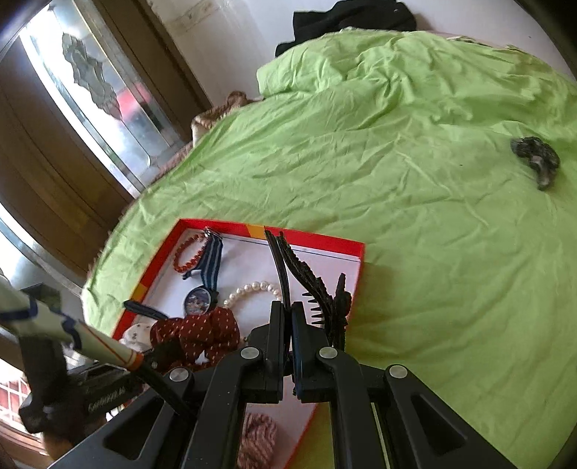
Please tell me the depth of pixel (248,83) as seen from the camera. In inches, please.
34.2 inches
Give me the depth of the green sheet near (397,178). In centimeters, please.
27.4 centimeters
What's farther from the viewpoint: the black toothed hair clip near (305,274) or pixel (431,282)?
Pixel (431,282)
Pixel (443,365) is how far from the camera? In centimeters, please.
13.2 centimeters
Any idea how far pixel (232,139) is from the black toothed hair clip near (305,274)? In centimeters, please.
43.5 centimeters
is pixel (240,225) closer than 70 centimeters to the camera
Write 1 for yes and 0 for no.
1
